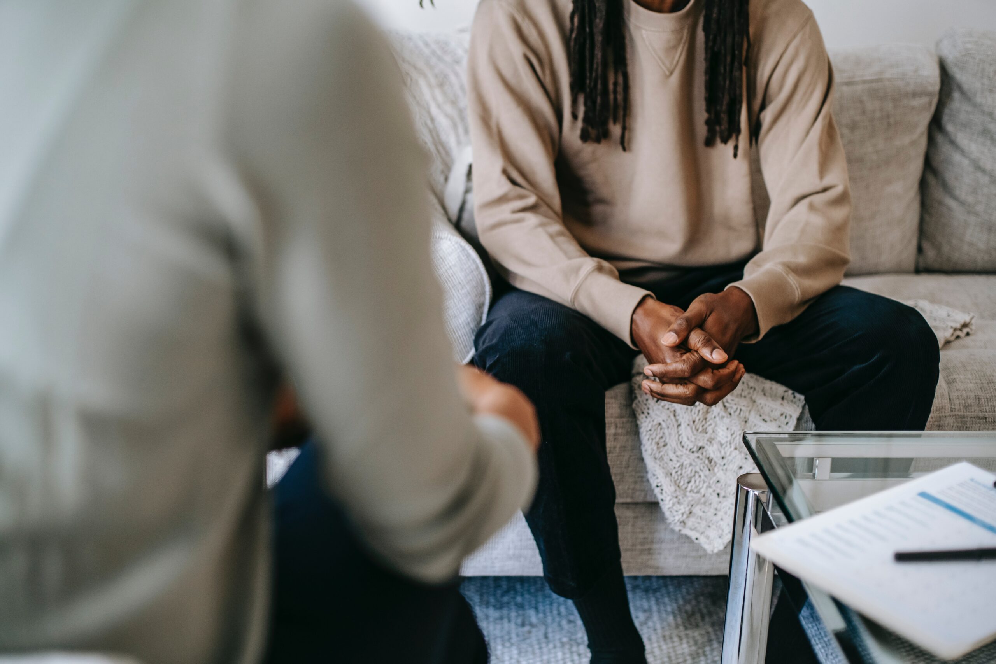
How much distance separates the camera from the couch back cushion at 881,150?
1.76 meters.
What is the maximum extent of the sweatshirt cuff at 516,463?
0.08 meters.
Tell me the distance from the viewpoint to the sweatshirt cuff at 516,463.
0.71 meters.
